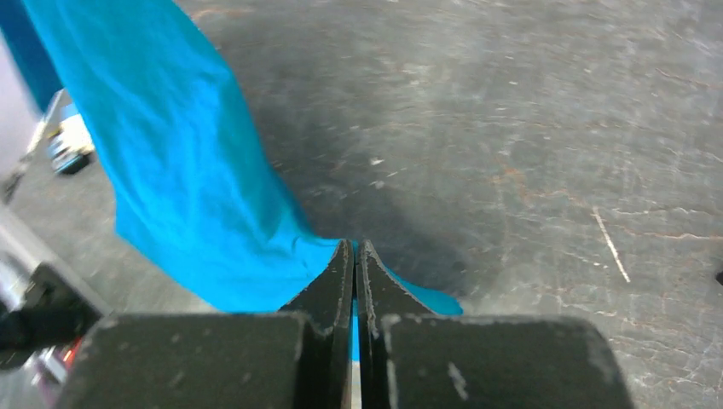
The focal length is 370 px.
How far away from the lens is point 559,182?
33.8cm

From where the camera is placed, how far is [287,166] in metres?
0.427

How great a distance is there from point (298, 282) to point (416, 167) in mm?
170

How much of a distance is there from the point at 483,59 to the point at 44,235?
65.1 cm

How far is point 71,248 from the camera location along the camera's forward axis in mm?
528

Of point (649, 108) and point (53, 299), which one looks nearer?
point (649, 108)

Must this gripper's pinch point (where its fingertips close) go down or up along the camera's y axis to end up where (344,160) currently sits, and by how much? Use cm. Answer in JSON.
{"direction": "up", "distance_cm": 6.6}

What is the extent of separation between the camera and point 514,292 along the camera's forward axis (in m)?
0.344

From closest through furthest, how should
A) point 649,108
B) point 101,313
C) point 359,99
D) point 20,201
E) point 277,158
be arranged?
point 649,108 → point 359,99 → point 277,158 → point 101,313 → point 20,201

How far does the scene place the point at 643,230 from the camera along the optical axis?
1.036 feet

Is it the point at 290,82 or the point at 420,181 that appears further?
the point at 290,82

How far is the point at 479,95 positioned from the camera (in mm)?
365

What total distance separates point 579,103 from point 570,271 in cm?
15.4

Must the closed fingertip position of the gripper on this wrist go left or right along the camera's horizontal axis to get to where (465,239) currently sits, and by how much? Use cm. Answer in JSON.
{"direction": "right", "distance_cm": 10.6}

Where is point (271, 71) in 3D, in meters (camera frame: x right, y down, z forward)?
(-0.106, -0.162, 0.442)

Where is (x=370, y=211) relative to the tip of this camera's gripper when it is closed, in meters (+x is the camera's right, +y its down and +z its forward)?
(0.013, -0.010, 0.243)

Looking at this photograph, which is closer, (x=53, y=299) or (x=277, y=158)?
(x=277, y=158)

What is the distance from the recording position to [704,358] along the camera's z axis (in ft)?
0.977

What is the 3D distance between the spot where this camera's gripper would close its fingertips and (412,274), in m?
0.238

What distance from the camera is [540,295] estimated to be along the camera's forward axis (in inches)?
13.29

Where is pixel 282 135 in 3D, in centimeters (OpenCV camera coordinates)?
(-9.0, -8.3, 43.2)

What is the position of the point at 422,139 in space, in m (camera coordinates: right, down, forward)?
(0.065, -0.069, 0.380)

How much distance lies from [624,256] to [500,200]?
0.113m

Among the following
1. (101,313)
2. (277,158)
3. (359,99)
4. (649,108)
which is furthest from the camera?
(101,313)

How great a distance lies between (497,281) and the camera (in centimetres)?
34.9

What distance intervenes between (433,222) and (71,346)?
1.683ft

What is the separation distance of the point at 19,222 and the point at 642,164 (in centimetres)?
81.5
